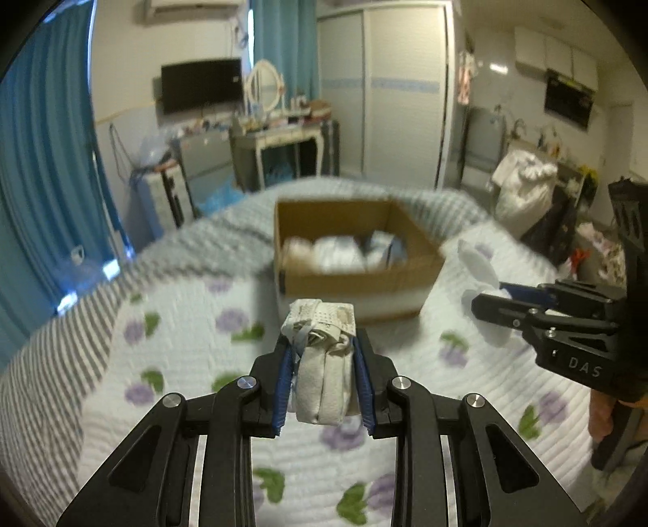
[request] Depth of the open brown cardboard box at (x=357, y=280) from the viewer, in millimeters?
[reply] 279 millimeters
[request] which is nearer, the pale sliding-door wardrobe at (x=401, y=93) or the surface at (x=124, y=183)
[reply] the surface at (x=124, y=183)
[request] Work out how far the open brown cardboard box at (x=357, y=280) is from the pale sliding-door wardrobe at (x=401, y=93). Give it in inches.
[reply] 89.7 inches
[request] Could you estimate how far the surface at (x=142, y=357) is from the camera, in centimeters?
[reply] 26.2 centimeters
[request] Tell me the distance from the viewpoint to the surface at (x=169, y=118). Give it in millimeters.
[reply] 1371 millimeters
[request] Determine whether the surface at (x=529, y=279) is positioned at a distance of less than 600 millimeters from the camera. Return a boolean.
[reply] true
